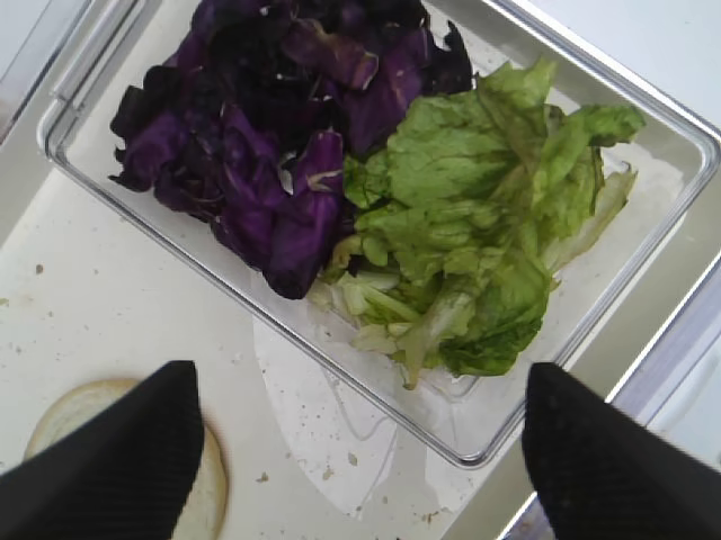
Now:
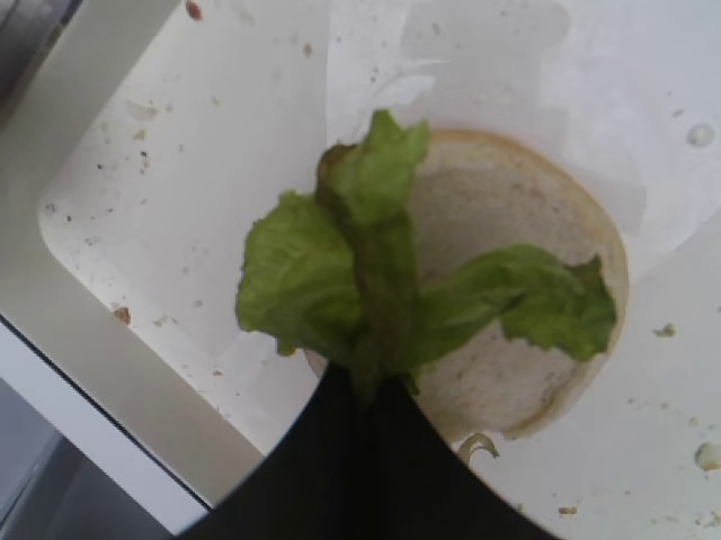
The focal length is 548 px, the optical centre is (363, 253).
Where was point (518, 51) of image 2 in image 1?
[131, 331]
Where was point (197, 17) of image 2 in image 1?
out of view
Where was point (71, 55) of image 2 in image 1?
out of view
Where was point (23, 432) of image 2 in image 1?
out of view
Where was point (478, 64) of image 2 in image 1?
[112, 341]
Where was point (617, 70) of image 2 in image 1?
[183, 332]
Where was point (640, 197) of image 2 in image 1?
[218, 397]
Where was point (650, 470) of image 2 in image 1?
out of view
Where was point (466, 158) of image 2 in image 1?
[98, 397]
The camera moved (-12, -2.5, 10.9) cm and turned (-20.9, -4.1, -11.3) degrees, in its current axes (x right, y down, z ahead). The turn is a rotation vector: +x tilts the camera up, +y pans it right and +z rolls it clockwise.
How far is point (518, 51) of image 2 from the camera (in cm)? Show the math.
Match in image 1: (131, 331)
Lens distortion: small
Corrected for the turn = (131, 331) rotated by (20.9, 4.1, 11.3) degrees = (179, 86)
Shift in x = 179 − 518 = -339 px
Pixels from centre = 179 − 363 = -184 px
Depth = (focal length × move right − pixels from centre × move ahead) ÷ shift = (548 × (-12) − (-184) × 10.9) ÷ (-339) = (-6576 − (-2005.6)) ÷ (-339) = -4570.4 ÷ (-339) = 13.5 cm
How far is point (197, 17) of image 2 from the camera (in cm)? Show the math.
Match in image 1: out of view, so can't triangulate
Estimated depth ≈ 15.1 cm
